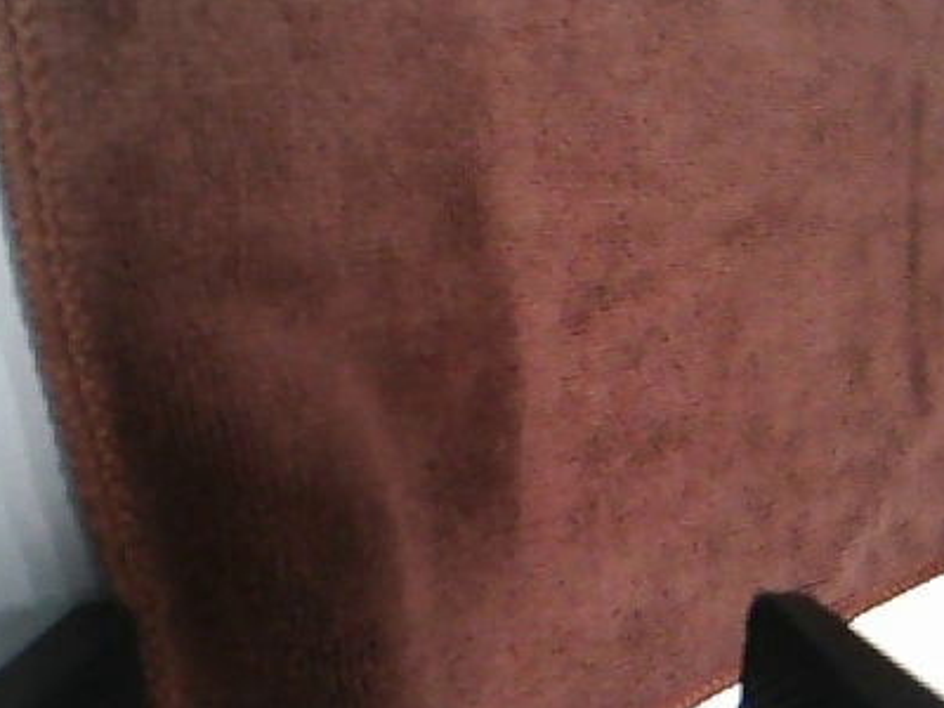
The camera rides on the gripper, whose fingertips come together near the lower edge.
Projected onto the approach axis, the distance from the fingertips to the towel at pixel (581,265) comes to 0.060 m.
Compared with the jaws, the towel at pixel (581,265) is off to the right.
